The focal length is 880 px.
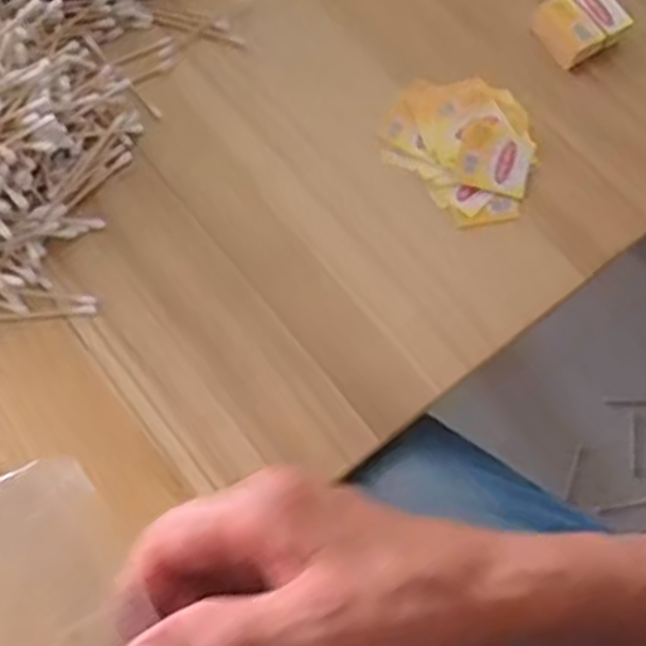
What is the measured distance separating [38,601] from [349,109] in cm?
35.1

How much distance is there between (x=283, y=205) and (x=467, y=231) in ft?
0.356

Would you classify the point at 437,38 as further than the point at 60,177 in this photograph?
Yes

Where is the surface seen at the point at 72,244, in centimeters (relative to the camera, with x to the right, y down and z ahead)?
(-14.2, -4.4, 50.6)

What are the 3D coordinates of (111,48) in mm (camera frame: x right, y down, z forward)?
(-130, -169, 552)

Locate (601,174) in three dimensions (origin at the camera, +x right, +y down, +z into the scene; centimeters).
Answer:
(16.7, -8.9, 52.9)

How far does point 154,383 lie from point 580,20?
338mm

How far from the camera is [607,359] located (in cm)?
100.7

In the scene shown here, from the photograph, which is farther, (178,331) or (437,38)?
(437,38)

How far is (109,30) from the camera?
21.73 inches

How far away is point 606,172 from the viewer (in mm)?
528

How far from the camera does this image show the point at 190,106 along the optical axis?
0.541 meters

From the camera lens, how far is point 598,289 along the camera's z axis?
1.000 metres

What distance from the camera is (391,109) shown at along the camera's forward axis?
1.779 ft

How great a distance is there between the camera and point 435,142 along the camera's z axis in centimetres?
52.9

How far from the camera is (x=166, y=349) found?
486 mm

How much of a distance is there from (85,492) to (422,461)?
0.226 meters

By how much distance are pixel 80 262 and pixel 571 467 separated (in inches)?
26.67

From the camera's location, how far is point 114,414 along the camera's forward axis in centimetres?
47.4

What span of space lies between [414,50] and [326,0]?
0.064 metres
